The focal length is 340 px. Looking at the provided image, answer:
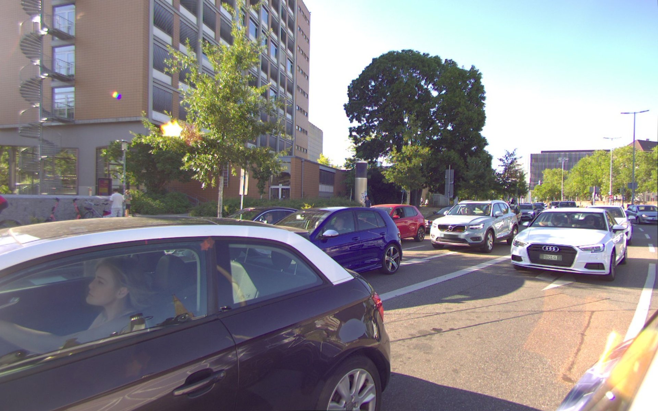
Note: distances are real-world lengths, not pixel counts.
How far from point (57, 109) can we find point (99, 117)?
3.37m

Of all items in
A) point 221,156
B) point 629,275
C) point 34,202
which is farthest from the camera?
point 34,202

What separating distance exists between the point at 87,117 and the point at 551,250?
35.6 m

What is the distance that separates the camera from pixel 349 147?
259ft

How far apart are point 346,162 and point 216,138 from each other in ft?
69.7

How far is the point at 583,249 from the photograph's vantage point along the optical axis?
21.0 feet

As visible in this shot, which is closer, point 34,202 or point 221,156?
point 221,156

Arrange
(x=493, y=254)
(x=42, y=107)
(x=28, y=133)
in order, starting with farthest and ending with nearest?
1. (x=42, y=107)
2. (x=28, y=133)
3. (x=493, y=254)

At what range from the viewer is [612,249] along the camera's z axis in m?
6.45

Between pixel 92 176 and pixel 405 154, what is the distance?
27.9m

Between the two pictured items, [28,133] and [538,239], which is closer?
[538,239]

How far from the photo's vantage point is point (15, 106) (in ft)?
107

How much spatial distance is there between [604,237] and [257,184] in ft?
69.6

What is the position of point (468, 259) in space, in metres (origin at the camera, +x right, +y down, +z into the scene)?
(3.74, 1.45, 8.85)

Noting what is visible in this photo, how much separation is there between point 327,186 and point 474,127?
55.0 ft

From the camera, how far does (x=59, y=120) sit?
101 ft

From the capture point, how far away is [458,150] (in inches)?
1459

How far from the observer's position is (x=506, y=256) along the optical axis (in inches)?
370

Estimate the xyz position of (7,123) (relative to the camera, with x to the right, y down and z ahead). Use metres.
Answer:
(-30.63, -7.30, 32.86)

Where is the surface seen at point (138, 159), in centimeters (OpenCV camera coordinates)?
(-1475, -319, 2695)

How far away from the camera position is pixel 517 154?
35.7 meters

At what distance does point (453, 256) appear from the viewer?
944 centimetres

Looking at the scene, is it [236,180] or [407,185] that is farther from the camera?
[236,180]
